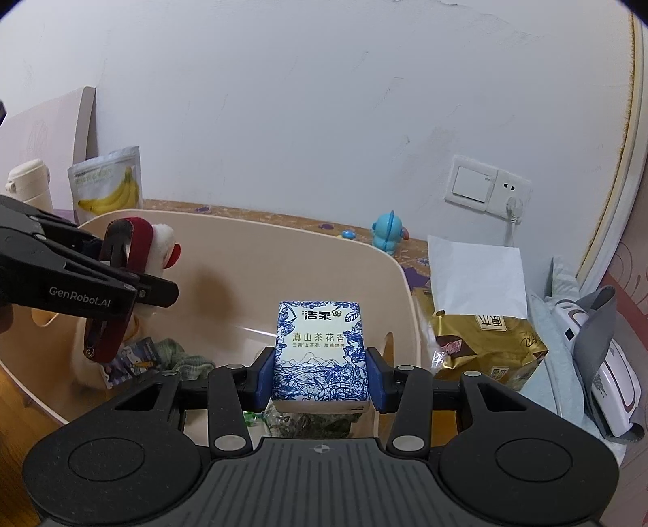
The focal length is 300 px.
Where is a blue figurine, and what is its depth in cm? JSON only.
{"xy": [388, 229], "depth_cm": 45.9}
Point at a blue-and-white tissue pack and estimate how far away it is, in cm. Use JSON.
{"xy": [320, 370], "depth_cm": 12.9}
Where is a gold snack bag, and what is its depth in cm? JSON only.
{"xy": [505, 348], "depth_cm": 23.9}
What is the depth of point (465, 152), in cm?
45.8
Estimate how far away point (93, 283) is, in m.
0.112
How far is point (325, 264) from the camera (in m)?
0.259
